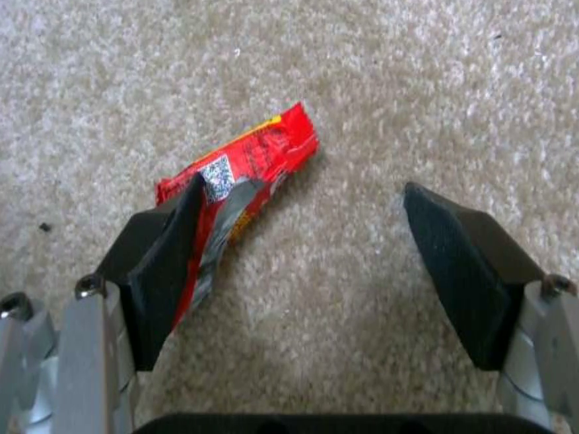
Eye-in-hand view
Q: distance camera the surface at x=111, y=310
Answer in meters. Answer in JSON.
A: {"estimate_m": 0.08}
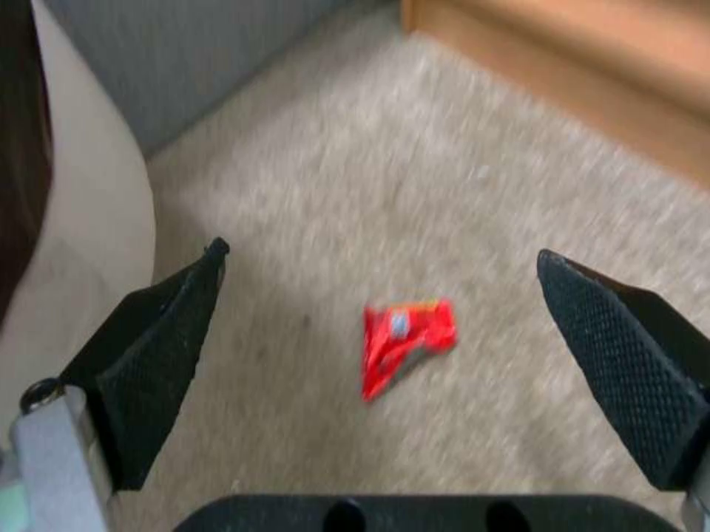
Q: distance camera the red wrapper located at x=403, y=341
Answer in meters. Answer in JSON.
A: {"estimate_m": 0.26}
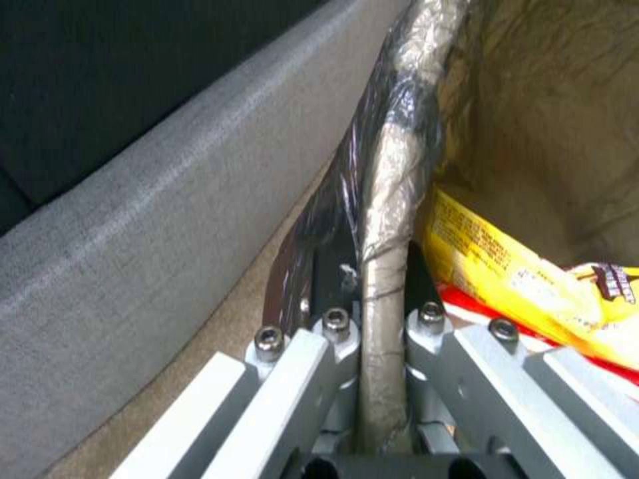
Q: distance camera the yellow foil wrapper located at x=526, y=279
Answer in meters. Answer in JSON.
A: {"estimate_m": 0.20}
